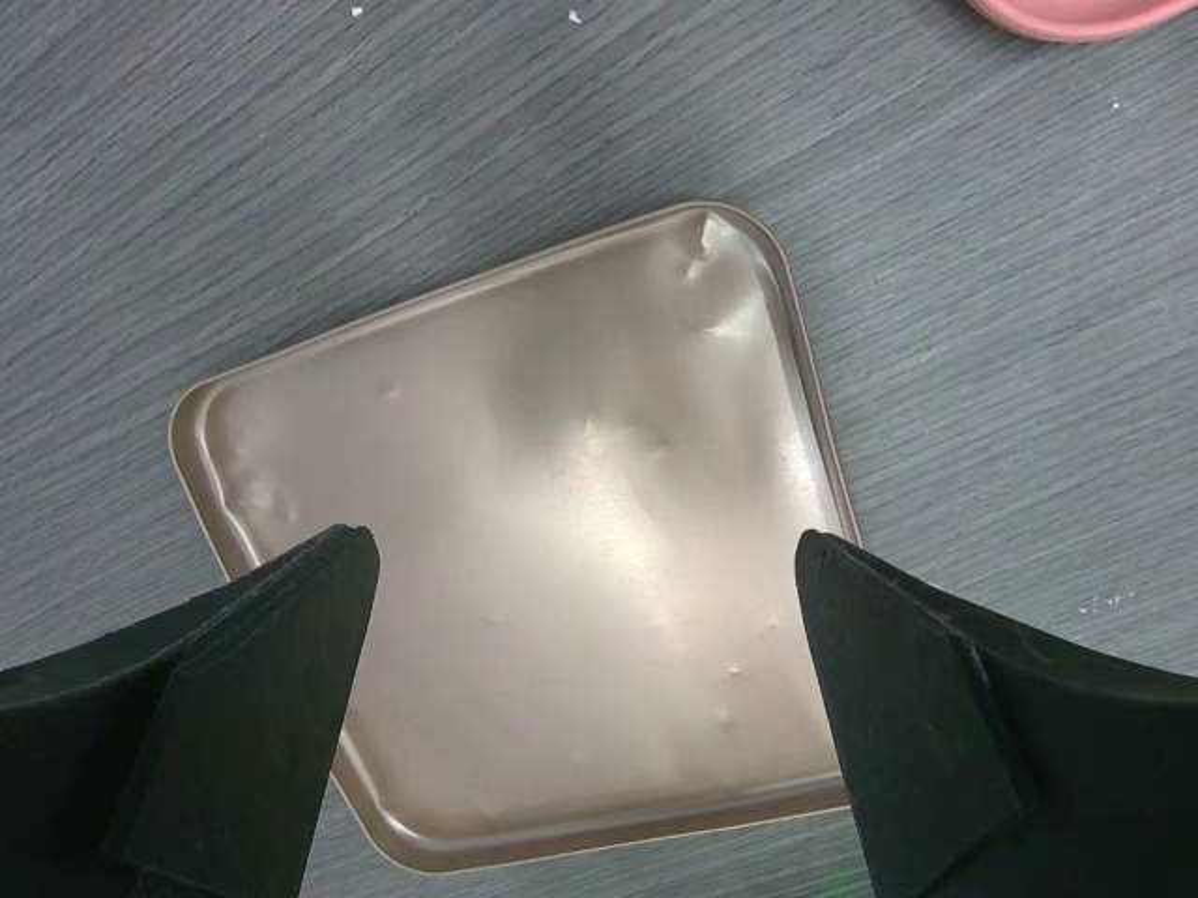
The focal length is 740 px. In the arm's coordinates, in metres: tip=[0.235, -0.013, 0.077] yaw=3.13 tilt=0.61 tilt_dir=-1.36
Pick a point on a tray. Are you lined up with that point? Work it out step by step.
Tray: at (575, 440)
Spot straight below the gripper: (620, 456)
Offset right in the image ≈ -0.012 m
Offset up in the image ≈ 0.004 m
Image right, in the arm's axes = (cos(yaw), sin(yaw)) = (cos(3.13), sin(3.13)) = (-1.000, 0.012)
Image up, in the arm's axes = (-sin(yaw), cos(yaw)) = (-0.012, -1.000)
Move = offset right × image right + offset up × image up = -0.012 × (-1.000, 0.012) + 0.004 × (-0.012, -1.000) = (0.012, -0.004) m
Target = tip + move = (0.235, -0.013) + (0.012, -0.004) = (0.247, -0.017) m
Distance to move = √(0.012² + (-0.004)²) = 0.013 m
Lined up (within 0.02 m)? 0.013 < 0.02, so yes
